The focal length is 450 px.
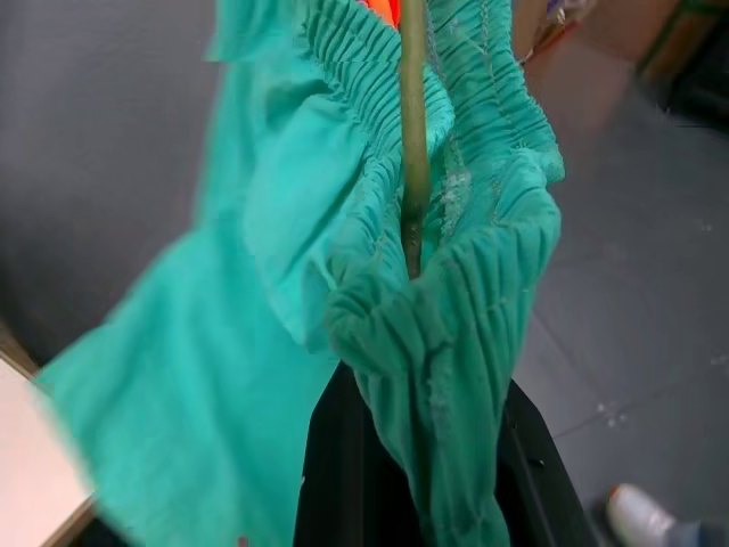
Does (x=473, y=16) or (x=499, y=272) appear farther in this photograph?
(x=473, y=16)

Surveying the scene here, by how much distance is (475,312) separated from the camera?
0.063 m

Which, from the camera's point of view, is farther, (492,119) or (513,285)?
(492,119)

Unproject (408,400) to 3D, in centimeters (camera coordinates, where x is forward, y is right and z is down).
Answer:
(6.4, 0.7, 1.8)

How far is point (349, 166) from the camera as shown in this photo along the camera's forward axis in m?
0.120

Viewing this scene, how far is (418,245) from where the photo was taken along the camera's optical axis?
0.096 m

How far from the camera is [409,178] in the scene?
0.098m

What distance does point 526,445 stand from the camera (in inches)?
2.56

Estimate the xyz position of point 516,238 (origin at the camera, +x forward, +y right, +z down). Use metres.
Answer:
(0.064, 0.022, -0.005)

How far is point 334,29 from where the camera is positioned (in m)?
0.119

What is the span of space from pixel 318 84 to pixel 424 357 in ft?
0.314

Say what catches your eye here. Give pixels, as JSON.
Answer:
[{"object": "thin wire hanger", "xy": [412, 127]}]

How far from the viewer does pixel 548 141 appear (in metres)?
0.102

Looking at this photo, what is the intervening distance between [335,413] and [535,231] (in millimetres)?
39

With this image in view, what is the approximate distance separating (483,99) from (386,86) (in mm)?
24

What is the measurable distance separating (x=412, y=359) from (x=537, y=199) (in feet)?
0.108

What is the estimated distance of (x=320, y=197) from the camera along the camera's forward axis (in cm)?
12.5
